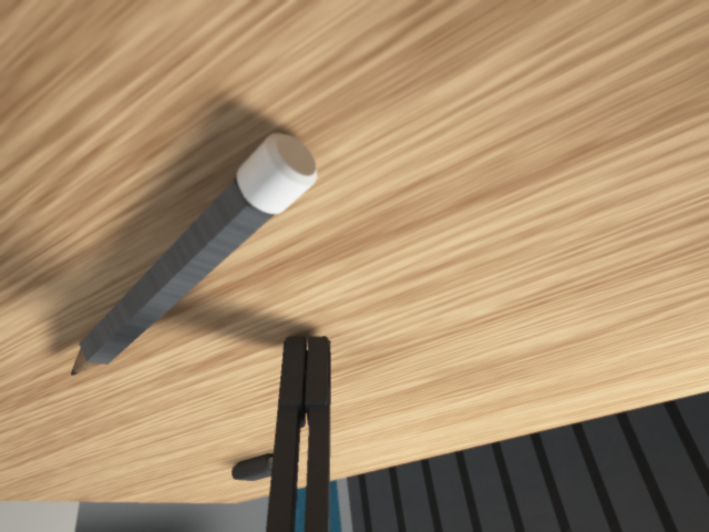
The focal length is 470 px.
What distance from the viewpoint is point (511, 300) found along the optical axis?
0.132 m

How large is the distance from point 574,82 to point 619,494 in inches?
20.02

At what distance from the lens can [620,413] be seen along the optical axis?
1.566ft

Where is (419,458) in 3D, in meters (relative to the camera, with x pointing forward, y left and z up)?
(0.342, -0.048, -0.141)

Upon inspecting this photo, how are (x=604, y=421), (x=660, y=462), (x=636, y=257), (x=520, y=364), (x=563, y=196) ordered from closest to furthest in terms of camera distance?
(x=563, y=196) < (x=636, y=257) < (x=520, y=364) < (x=660, y=462) < (x=604, y=421)

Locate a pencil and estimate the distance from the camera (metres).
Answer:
(204, 245), 0.077 metres

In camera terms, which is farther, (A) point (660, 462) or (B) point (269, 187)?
(A) point (660, 462)

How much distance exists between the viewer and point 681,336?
18.0 centimetres

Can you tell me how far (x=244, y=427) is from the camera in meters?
0.207

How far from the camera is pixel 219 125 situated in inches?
2.66

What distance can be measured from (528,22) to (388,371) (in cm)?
13.0

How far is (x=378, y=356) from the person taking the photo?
15.5 cm

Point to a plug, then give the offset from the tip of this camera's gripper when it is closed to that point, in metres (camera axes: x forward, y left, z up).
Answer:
(253, 468), offset (0.121, 0.042, -0.087)

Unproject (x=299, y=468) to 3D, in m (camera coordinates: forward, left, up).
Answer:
(0.311, 0.037, -0.135)

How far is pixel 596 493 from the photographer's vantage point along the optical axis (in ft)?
1.513

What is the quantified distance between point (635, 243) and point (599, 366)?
10.6 cm

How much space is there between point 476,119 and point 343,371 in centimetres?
11.1

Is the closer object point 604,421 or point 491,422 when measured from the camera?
point 491,422

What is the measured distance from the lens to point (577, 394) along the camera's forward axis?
0.238m
